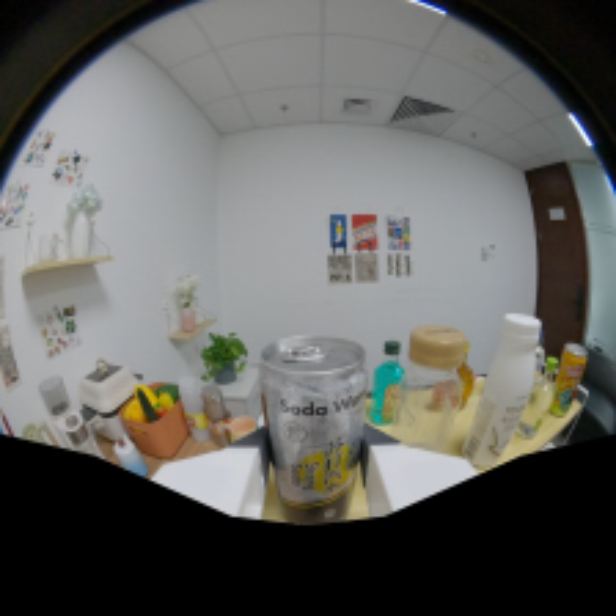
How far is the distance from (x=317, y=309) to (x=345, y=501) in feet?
6.146

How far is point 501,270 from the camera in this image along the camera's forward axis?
184.7cm

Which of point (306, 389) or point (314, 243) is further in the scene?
point (314, 243)

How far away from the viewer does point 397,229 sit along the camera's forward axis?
5.984 ft

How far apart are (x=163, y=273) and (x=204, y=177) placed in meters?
0.915

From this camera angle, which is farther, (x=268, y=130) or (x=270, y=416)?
(x=268, y=130)

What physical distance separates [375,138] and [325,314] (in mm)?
1654

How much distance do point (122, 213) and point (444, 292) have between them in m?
2.360

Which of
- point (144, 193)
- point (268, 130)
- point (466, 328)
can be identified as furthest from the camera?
point (466, 328)

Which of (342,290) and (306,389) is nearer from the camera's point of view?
(306,389)

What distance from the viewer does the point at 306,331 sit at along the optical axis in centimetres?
200.9

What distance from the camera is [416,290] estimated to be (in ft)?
6.289

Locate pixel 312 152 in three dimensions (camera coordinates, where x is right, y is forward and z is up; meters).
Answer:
(0.033, 1.717, 1.328)

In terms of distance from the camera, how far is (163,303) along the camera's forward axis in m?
1.145

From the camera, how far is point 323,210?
1817 mm

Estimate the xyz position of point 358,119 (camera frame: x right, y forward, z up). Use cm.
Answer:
(44.1, 155.6, 165.6)

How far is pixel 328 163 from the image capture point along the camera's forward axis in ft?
5.687

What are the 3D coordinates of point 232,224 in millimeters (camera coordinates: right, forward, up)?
(-634, 1857, 718)

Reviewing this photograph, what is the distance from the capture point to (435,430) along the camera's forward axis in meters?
0.133

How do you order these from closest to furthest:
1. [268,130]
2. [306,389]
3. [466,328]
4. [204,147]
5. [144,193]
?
[306,389]
[144,193]
[204,147]
[268,130]
[466,328]

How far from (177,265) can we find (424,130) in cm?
239.8

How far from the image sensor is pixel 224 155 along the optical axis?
1727 millimetres

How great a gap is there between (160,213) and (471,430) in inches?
57.22
